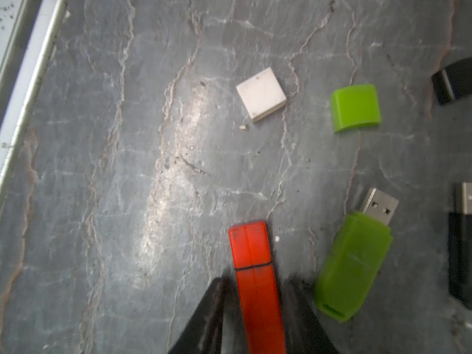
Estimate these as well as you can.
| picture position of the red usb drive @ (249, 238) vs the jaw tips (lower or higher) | higher |
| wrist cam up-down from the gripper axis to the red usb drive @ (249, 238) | up by 24 millimeters |
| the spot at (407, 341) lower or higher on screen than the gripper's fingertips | lower |
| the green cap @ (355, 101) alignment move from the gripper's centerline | right by 42 millimeters / up by 73 millimeters |
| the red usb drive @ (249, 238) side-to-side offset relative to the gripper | left by 4 millimeters |
